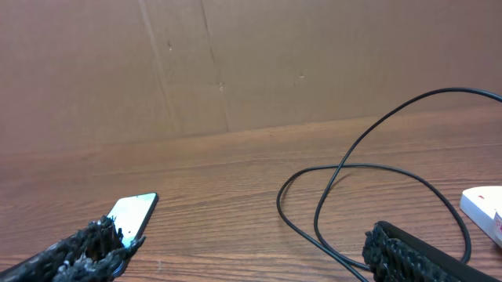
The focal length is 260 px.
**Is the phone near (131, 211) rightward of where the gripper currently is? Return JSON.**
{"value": false}

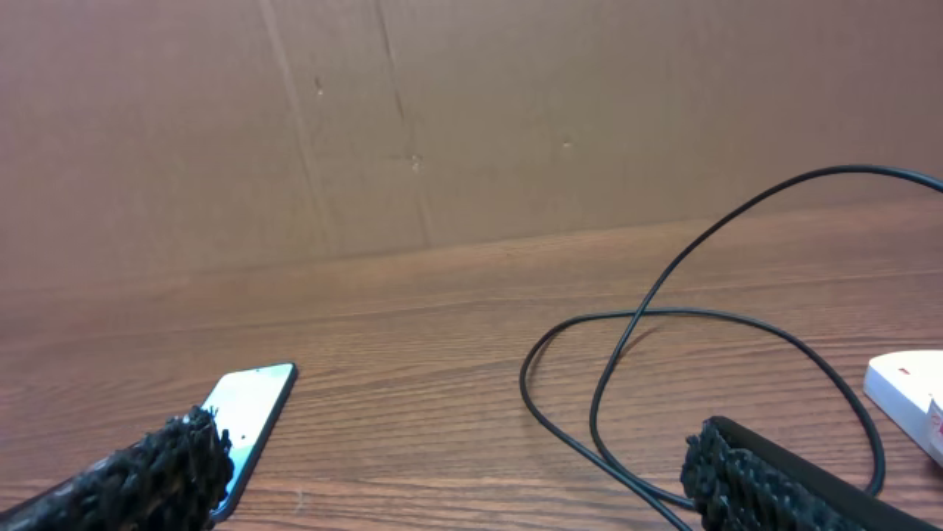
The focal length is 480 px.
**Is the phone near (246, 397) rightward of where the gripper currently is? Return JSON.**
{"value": false}

